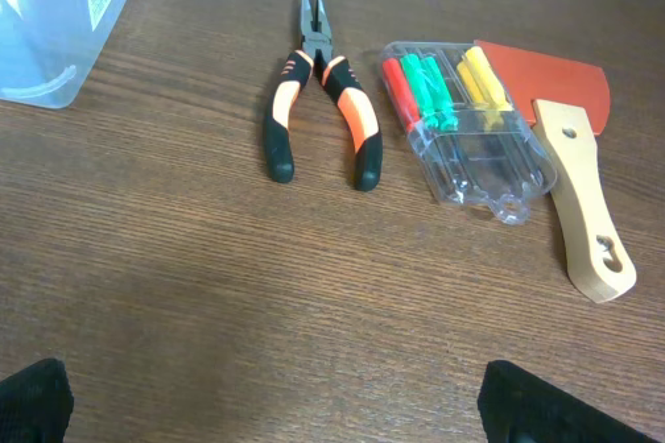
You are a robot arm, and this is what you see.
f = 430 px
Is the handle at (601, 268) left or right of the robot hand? right
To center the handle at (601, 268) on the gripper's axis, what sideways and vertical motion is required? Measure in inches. 6.4 right, then 1.4 down
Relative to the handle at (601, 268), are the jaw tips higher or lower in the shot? lower
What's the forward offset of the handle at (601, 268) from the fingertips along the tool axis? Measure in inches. 4.4
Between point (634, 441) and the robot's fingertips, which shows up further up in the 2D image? the robot's fingertips
